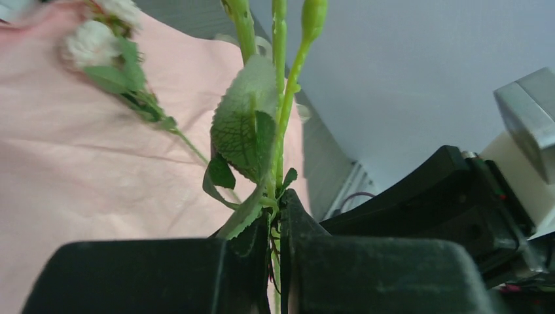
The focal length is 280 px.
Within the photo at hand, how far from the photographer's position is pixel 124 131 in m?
0.390

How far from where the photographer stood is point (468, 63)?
57.6cm

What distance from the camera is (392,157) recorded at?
75.3 cm

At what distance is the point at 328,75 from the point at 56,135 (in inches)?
22.98

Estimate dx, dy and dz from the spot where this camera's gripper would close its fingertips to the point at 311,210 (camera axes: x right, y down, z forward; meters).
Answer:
(0.075, 0.093, 0.452)

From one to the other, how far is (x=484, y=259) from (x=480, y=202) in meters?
0.031

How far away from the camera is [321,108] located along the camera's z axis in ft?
2.546

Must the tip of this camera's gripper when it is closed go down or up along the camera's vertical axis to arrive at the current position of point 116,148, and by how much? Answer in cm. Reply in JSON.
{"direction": "up", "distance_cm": 3.2}

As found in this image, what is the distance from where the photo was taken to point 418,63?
0.619 metres

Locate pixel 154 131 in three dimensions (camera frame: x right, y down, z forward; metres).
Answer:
(-0.183, -0.041, 0.420)

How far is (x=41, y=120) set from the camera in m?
0.327

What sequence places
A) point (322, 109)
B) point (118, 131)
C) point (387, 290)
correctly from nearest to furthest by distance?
point (387, 290) < point (118, 131) < point (322, 109)

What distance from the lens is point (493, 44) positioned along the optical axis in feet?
1.783

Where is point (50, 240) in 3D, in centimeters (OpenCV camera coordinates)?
(-23.9, 8.6, 29.4)

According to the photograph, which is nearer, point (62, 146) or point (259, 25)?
point (62, 146)

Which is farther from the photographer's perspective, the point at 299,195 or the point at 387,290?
the point at 299,195

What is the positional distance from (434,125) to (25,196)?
747 mm

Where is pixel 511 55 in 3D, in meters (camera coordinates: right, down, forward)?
(0.451, -0.200, 0.538)

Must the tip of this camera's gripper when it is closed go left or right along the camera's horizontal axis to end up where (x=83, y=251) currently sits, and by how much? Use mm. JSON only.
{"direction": "left", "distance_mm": 21}

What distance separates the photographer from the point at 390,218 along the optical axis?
0.194m

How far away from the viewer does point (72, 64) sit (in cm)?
35.5

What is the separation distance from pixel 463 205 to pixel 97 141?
397 millimetres

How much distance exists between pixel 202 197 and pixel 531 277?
38.4 cm

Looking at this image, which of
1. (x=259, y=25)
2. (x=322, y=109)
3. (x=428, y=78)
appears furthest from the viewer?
(x=322, y=109)

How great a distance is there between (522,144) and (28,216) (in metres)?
0.412

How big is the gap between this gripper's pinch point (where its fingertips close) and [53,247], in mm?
284

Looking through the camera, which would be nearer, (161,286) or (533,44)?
(161,286)
